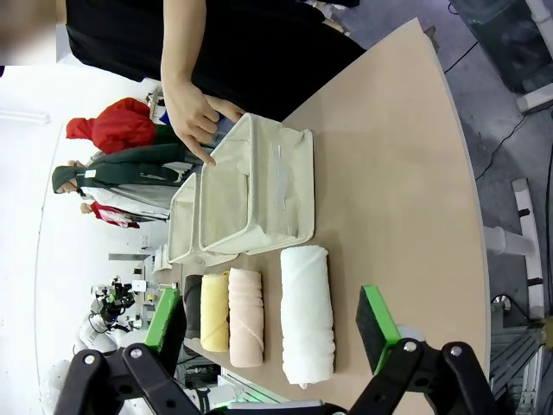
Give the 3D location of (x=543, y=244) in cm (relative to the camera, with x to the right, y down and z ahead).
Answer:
(95.2, 10.9, 81.5)

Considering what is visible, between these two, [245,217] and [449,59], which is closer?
[245,217]

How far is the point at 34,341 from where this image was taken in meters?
3.779

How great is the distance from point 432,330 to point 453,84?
130.1cm

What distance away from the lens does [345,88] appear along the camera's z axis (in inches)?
20.58

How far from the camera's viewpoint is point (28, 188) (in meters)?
4.317

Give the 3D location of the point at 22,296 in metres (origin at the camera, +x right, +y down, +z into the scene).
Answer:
(-4.302, 1.404, 3.870)

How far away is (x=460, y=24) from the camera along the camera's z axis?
3.696 feet

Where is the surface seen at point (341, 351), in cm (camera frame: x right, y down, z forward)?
(10.2, 21.7, 45.3)

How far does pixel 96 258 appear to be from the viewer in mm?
4943

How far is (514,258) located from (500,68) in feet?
2.295

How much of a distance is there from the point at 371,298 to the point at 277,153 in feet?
1.507

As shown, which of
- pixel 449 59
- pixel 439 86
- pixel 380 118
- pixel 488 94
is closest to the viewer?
pixel 439 86

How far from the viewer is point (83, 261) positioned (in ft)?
15.664

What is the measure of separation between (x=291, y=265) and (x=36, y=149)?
611.7 centimetres

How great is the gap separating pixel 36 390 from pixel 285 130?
592.4cm

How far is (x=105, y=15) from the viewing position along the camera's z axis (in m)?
0.557

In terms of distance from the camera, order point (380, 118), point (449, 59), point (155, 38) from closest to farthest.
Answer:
point (380, 118)
point (155, 38)
point (449, 59)

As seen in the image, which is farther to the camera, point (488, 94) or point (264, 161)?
point (488, 94)

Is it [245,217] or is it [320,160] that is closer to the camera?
[320,160]

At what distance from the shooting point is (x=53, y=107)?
410.5cm

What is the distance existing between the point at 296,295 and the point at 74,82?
16.315ft

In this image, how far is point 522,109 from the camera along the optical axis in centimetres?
88.4
